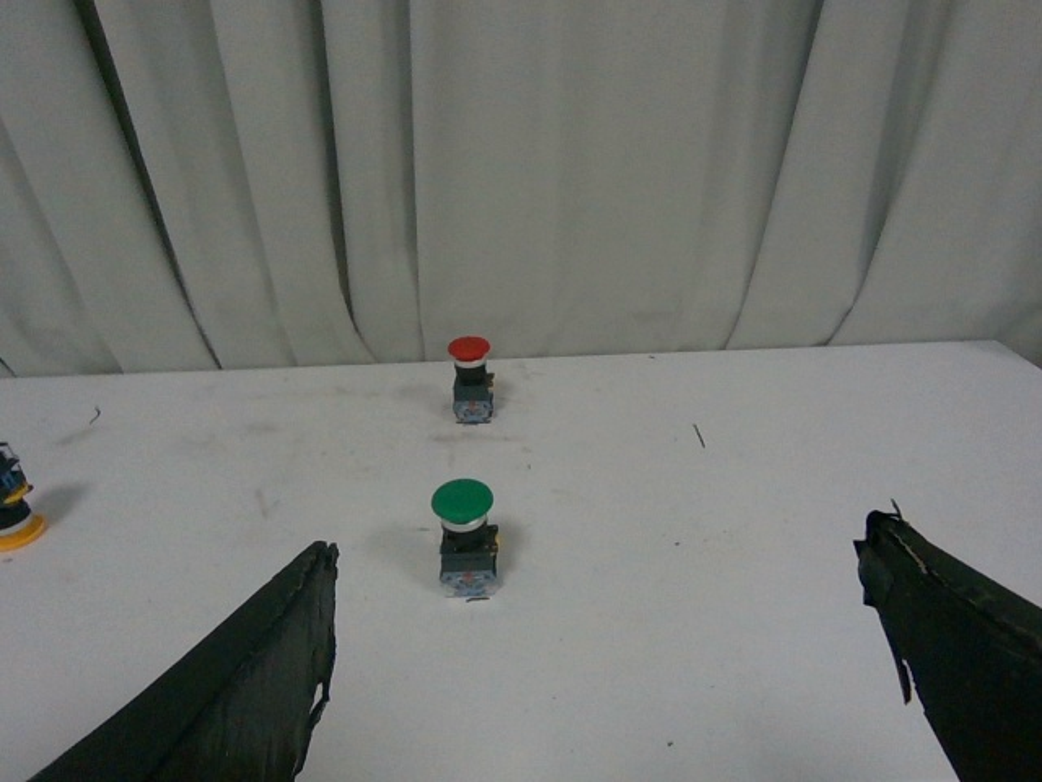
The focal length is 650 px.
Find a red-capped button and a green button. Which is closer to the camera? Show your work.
Red-capped button: at (464, 349), depth ≈ 58.5 cm
Green button: at (461, 500), depth ≈ 40.2 cm
Compare the depths: 40.2 < 58.5
Answer: green button
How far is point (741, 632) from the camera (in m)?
0.402
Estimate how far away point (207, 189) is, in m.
0.591
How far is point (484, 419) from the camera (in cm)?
61.1
